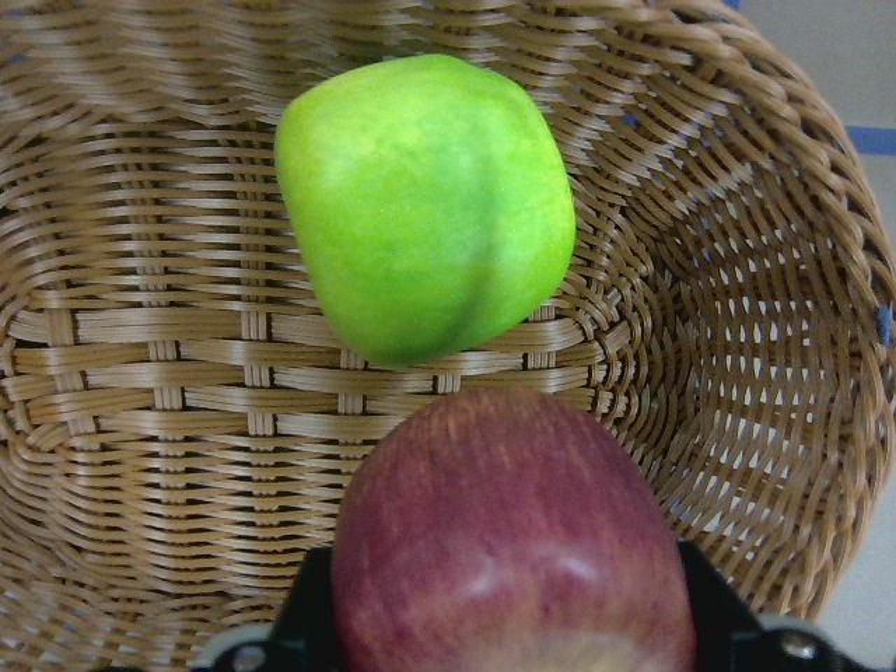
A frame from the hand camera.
(1) Report fingertip-to-basket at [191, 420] range. I need it in meters.
Solution: About 0.124 m straight-line.
(2) Self-check: in my camera frame, up or down to aim at the red apple?
Solution: The answer is up.
(3) Need depth of the red apple from the camera. I need it in meters.
Solution: Approximately 0.124 m.
